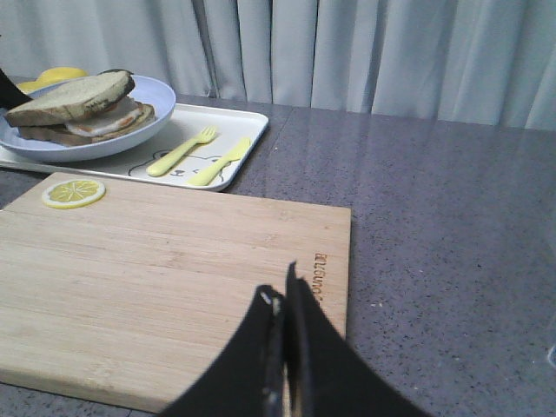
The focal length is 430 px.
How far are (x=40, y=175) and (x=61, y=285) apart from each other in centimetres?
23.6

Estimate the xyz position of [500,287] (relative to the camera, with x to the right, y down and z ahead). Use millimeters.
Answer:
(194, 76, 370)

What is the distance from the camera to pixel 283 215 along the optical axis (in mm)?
424

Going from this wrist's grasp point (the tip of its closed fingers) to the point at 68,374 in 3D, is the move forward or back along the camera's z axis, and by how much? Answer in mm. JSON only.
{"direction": "forward", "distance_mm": 144}

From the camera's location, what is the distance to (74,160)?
493 millimetres

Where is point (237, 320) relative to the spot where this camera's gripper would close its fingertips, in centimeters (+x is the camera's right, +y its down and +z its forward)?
(-2.9, 5.4, 18.6)

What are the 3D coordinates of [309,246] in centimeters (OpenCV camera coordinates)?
(3.1, 4.3, 38.2)

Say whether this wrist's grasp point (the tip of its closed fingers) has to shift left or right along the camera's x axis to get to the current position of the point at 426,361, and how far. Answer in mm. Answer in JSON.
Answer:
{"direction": "right", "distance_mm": 101}

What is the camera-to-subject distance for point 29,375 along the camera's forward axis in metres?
0.26

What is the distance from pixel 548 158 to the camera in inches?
24.51

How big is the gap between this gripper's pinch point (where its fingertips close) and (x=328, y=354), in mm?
39

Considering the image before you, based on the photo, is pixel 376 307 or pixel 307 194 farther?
pixel 307 194

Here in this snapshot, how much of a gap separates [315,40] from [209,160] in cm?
31.7

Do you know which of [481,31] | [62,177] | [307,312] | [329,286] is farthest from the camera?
[481,31]

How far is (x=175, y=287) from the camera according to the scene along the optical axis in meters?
0.33

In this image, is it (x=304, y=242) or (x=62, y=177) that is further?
(x=62, y=177)

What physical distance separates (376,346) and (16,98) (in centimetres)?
51.7

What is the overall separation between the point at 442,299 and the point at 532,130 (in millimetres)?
511

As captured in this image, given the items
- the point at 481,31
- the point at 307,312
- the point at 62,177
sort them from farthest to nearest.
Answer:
1. the point at 481,31
2. the point at 62,177
3. the point at 307,312

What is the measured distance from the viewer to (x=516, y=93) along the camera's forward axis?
2.324 feet

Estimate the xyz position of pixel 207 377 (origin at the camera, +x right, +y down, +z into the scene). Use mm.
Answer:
(-11, 30, 72)

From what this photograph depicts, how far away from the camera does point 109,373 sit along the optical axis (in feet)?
0.86

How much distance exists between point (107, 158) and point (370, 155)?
35.6cm

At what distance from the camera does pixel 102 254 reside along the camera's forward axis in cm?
36.0

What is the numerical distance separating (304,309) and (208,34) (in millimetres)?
749

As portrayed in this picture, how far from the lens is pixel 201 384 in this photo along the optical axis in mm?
70

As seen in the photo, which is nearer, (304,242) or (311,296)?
(311,296)
